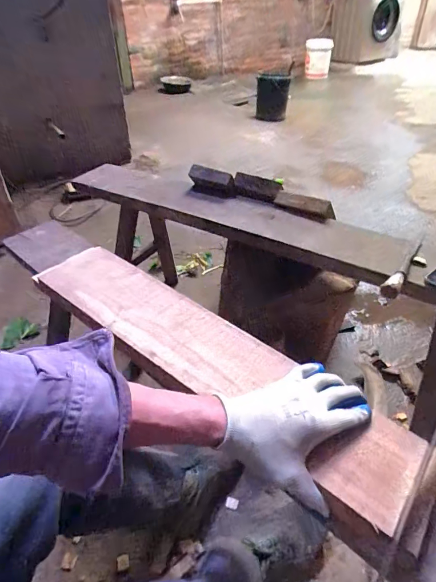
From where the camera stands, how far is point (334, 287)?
0.905m

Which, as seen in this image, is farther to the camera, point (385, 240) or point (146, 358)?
point (385, 240)

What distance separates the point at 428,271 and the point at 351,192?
5.772ft

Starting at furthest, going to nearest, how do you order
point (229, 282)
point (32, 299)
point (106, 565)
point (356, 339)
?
point (32, 299) → point (356, 339) → point (229, 282) → point (106, 565)

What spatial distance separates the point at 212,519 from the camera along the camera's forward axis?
0.819m

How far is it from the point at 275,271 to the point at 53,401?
2.212 feet

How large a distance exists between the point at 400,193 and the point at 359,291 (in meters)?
1.076

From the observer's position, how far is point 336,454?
1.357 ft

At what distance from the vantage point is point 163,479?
0.698 metres

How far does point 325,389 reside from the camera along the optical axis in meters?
0.447

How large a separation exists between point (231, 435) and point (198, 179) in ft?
2.583

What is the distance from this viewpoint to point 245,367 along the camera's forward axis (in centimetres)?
50.8

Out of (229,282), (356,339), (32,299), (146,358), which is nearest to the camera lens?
(146,358)

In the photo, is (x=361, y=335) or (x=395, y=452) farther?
(x=361, y=335)

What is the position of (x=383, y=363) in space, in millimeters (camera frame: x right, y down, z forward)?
(509, 222, 1171)

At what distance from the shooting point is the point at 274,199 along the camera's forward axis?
3.085 ft

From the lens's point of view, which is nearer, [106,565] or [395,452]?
[395,452]

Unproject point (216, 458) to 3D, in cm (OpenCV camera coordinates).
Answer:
(-0.4, 37.1, 84.5)

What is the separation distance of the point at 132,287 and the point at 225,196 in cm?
47.4

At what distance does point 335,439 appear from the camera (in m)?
0.427

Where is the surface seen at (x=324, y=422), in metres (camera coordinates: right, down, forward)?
(0.114, 0.141, 0.407)

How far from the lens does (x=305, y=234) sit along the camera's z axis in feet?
2.881

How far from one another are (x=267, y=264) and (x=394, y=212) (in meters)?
1.299
